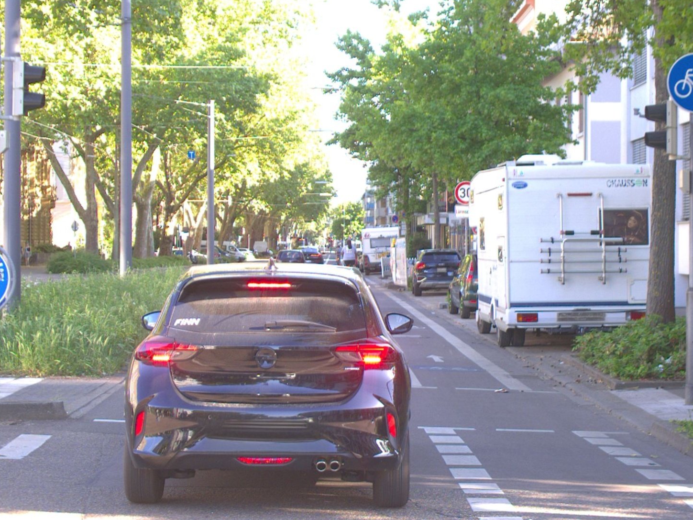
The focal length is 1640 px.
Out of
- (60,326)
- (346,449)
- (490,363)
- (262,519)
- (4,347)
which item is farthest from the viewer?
(490,363)

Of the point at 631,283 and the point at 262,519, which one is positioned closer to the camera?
the point at 262,519

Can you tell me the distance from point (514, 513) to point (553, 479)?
174 centimetres

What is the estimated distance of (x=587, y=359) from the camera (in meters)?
24.5

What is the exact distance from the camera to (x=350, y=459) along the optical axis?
881cm

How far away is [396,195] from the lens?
79.8m

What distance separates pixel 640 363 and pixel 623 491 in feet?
26.8

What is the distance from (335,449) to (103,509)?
1780mm

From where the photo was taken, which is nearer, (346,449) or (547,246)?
(346,449)

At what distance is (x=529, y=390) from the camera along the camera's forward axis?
19529mm

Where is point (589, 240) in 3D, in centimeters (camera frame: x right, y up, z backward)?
(357, 28, -2406)

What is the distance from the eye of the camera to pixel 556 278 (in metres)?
24.1

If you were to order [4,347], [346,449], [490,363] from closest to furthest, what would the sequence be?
[346,449], [4,347], [490,363]

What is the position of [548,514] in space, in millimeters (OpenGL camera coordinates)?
(1234, -1541, -10031)

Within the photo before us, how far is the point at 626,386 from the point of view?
18858 mm

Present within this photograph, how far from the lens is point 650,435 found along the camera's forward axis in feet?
49.1

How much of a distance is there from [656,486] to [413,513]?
108 inches

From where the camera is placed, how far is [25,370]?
60.8ft

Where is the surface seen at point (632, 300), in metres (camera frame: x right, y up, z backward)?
(4.23, -0.59, -24.23)

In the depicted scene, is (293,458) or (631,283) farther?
(631,283)

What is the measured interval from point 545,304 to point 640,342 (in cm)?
388

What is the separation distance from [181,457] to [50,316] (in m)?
12.8

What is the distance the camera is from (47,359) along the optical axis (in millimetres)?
18717
